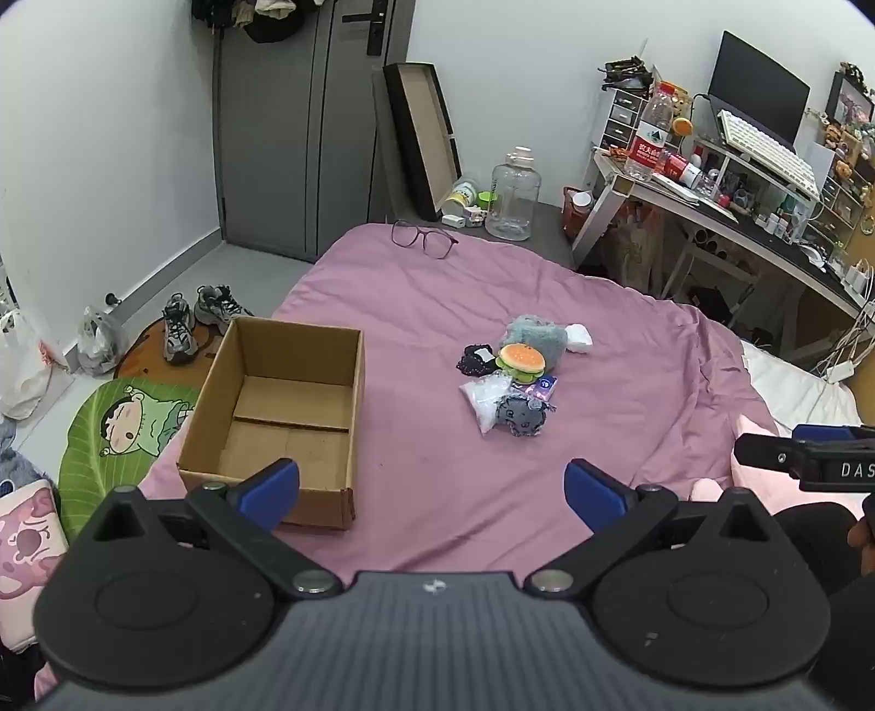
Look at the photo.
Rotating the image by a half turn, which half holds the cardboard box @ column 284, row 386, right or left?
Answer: right
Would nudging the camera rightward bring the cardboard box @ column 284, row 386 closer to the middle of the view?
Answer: no
